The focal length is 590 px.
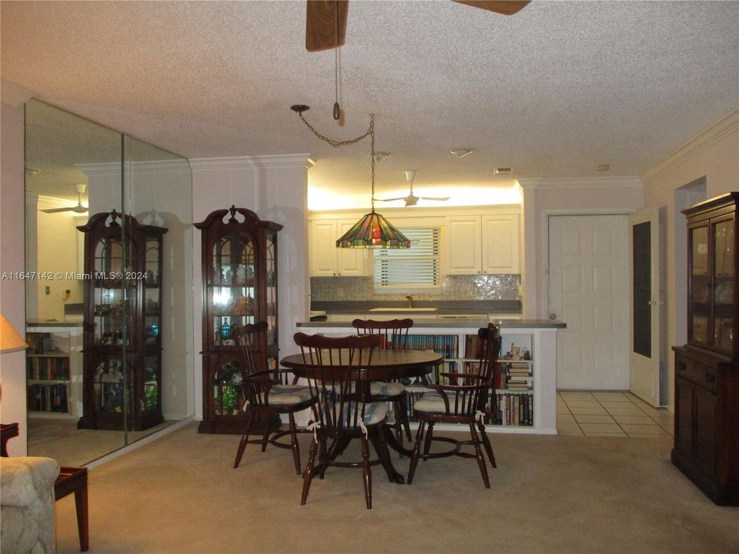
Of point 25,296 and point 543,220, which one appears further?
point 543,220

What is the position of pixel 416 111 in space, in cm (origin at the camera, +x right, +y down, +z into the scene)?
(32, -112, 401)

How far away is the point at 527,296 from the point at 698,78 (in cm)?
350

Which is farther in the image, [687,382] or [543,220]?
[543,220]

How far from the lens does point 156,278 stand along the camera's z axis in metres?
5.07

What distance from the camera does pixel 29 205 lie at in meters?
3.54

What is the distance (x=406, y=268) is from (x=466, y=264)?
0.93 metres

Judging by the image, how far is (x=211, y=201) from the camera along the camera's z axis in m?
5.53

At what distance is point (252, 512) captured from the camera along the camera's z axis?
3299 mm

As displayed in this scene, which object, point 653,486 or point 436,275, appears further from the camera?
point 436,275

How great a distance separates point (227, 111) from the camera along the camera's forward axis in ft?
13.1

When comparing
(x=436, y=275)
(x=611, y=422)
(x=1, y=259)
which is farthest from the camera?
(x=436, y=275)

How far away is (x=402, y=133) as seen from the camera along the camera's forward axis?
4574mm

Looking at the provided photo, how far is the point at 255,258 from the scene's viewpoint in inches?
198

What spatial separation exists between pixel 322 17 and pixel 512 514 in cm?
270

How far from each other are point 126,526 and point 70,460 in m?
1.09

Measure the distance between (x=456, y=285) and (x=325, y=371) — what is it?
490 cm

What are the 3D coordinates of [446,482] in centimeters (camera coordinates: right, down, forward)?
(49, 131, 375)

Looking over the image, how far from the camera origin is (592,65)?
10.4ft

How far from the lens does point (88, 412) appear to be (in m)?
4.12

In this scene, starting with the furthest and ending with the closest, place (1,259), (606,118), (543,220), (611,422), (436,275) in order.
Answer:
(436,275) > (543,220) > (611,422) > (606,118) > (1,259)

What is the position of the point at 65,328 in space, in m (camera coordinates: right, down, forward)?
(-2.00, 0.34, 3.88)

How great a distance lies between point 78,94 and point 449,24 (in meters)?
2.32
